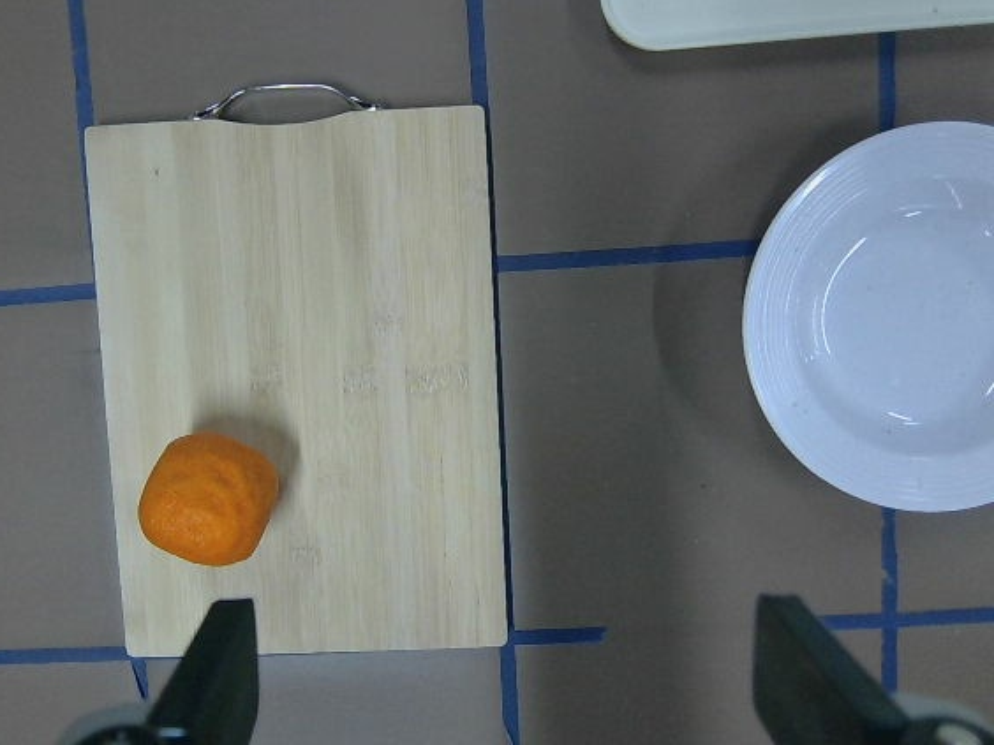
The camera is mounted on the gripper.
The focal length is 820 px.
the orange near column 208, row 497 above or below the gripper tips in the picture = Above.
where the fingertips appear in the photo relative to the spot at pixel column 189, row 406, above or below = Below.
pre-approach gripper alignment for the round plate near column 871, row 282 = Right 9.8 inches; up 1.8 inches.
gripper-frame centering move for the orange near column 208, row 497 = Left 5.3 inches; down 2.6 inches.
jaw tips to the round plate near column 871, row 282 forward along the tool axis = 13.4 inches.
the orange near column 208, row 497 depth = 17.2 inches.
